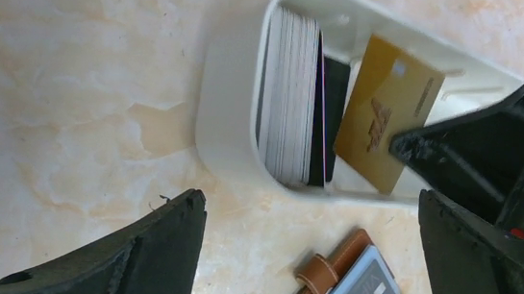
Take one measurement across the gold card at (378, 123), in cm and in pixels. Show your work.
Actual size ≈ 7.8 cm
Endpoints: (357, 170), (409, 55)
Size in the image = √((409 - 357)² + (170 - 55)²) = 126 px
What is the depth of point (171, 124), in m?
0.229
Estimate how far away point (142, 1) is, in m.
0.220
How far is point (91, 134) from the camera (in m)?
0.206
